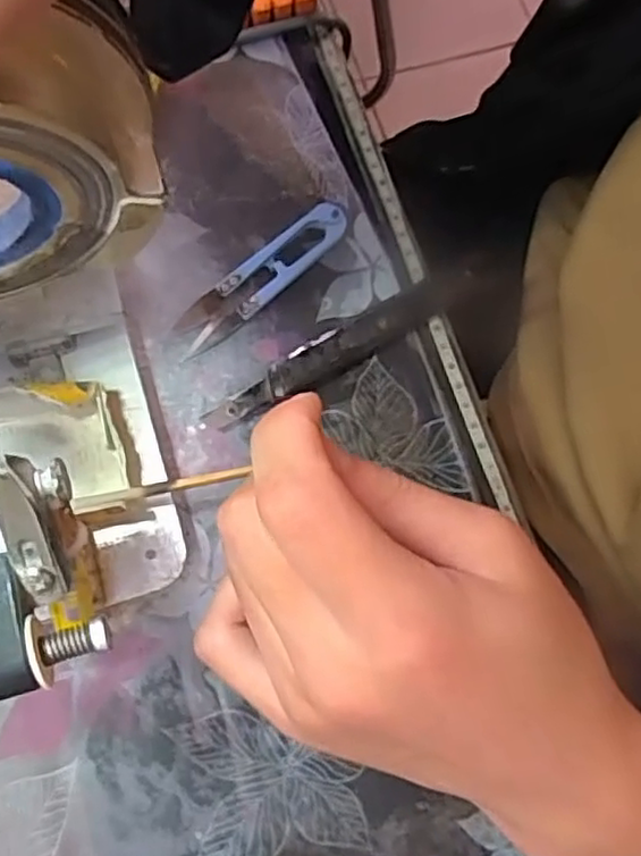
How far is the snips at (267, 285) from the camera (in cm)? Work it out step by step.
Edge pixels: (184, 356), (348, 222)
True span across the view ~ 10.0 cm
Span in the image = sqrt((348 - 184)**2 + (356 - 222)**2) = 212 px
Focal length ~ 750 px
Depth = focal length * true span / span in the image = 750 * 10.0 / 212 = 35.4 cm
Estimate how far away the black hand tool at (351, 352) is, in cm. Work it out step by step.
Edge pixels: (203, 421), (486, 257)
True span across the view ~ 15.1 cm
Span in the image = sqrt((486 - 203)**2 + (421 - 257)**2) = 327 px
Depth = focal length * true span / span in the image = 750 * 15.1 / 327 = 34.6 cm
